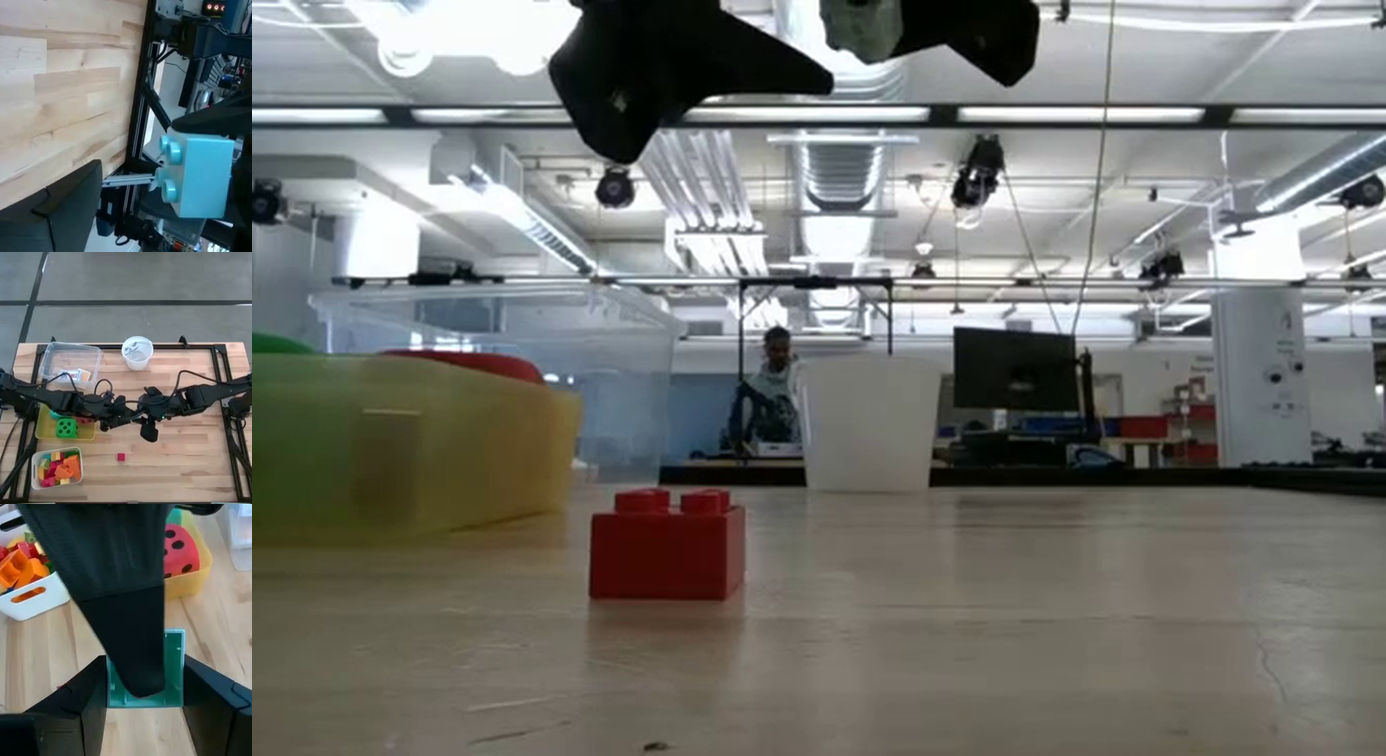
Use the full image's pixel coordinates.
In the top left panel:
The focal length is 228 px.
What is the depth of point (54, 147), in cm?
36.1
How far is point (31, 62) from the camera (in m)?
0.278
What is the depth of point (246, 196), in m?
0.091
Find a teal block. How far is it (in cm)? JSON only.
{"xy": [196, 174], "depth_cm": 8.8}
